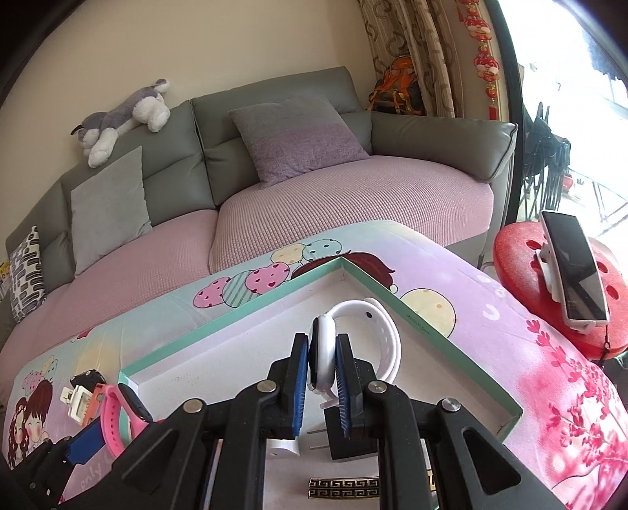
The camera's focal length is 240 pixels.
Could you estimate how far the red stool @ (518, 258) is from the camera? Use millimeters. Number only. 250
Please report the distance between the lens and pixel (224, 91). Use millimeters. Number only. 764
Can you tell how far pixel (342, 130) is from the camera? Use millimeters. Number only. 765
